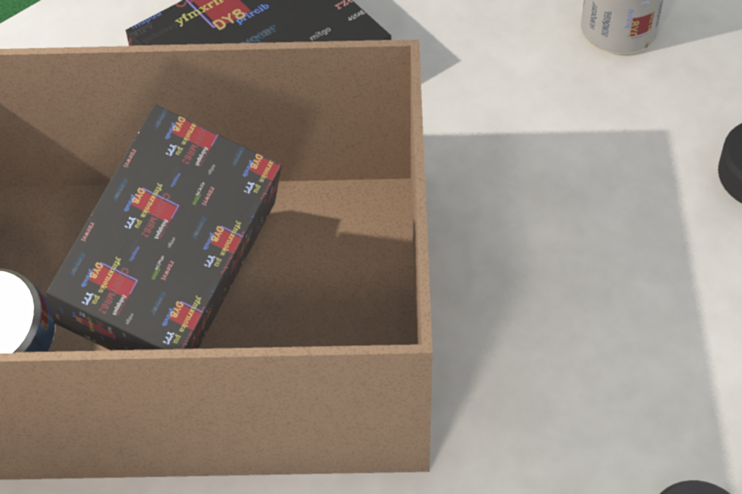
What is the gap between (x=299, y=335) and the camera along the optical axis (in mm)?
1196

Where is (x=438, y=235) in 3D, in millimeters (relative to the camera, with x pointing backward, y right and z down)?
(-1259, 59, -10)

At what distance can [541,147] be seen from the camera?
1.318 meters

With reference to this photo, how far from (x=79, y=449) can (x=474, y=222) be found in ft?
1.304

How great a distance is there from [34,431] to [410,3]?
1.973ft

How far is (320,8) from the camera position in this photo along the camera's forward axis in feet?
4.418

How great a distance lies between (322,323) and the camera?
120.2 centimetres

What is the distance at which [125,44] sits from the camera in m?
1.408

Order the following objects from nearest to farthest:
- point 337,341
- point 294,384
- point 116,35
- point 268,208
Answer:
point 294,384 → point 268,208 → point 337,341 → point 116,35

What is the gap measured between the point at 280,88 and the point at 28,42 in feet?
1.123

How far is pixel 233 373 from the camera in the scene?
1.004 m

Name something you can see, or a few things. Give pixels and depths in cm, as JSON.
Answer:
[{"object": "box", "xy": [165, 238], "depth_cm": 102.7}]

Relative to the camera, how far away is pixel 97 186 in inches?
51.05

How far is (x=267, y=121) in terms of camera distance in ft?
4.041

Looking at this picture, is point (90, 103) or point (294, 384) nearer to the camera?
point (294, 384)

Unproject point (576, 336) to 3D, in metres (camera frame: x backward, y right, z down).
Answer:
(-1.193, 0.169, 0.074)

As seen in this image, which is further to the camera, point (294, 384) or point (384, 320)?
point (384, 320)

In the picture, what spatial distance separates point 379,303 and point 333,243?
0.248 feet
